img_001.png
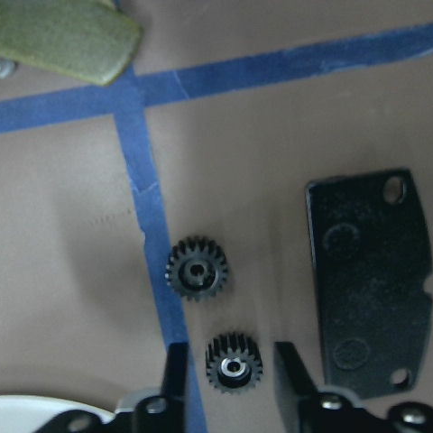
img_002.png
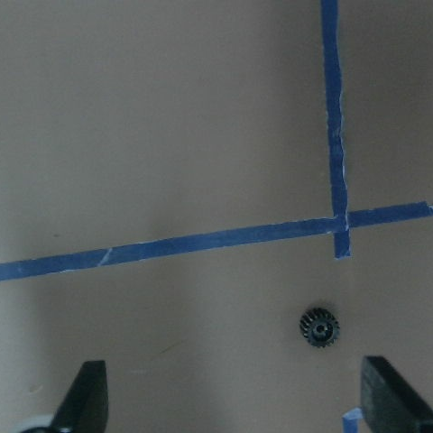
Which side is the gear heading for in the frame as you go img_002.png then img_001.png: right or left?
left

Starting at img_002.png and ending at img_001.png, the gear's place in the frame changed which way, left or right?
left

